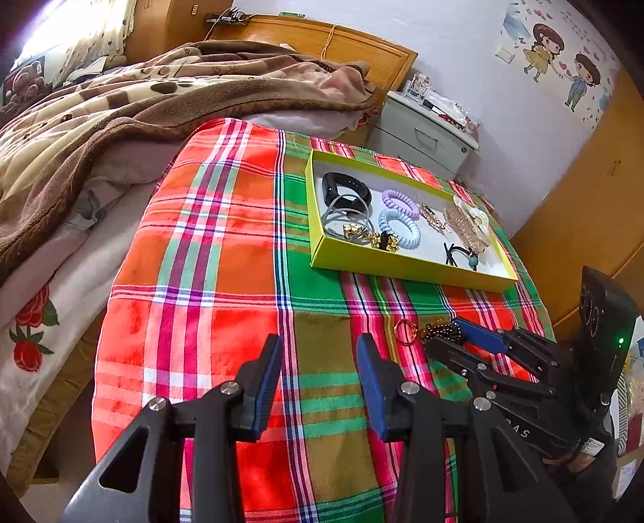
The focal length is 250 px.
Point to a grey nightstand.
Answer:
(427,133)

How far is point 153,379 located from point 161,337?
2.7cm

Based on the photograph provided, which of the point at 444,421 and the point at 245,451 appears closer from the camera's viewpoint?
the point at 444,421

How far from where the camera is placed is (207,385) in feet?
0.394

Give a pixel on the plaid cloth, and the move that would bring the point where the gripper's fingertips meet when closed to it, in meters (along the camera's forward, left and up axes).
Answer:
(226,282), offset (0.032, 0.063, 0.031)

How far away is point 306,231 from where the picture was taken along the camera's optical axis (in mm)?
218

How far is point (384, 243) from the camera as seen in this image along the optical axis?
0.736ft

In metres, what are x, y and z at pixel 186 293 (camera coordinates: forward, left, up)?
(0.148, 0.087, -0.011)

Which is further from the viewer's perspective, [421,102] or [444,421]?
[421,102]

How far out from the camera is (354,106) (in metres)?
0.602

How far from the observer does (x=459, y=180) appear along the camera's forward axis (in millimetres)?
1032

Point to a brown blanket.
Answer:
[121,105]

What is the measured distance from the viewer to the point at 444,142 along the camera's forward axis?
75.8 cm

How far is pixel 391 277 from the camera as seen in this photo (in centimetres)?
21.9

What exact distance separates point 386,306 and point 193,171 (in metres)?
0.229

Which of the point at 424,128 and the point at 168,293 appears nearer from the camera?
the point at 168,293

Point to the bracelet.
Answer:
(441,330)

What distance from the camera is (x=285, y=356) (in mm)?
146

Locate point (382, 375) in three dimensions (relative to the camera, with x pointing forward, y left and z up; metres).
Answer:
(0.087, -0.025, -0.038)

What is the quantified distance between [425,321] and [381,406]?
0.148m

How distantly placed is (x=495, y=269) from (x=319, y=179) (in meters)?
0.275
